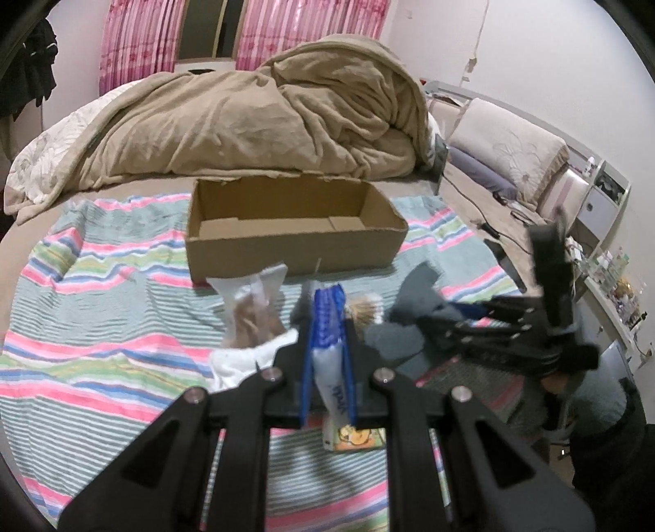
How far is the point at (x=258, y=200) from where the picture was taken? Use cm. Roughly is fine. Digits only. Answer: 33
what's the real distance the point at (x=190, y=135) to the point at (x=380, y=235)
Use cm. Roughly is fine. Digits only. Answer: 43
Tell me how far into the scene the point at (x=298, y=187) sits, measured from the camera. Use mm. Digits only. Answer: 337
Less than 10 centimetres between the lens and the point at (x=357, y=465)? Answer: Nope
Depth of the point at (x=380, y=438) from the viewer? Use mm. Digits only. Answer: 181
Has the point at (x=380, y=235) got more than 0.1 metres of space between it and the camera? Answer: Yep
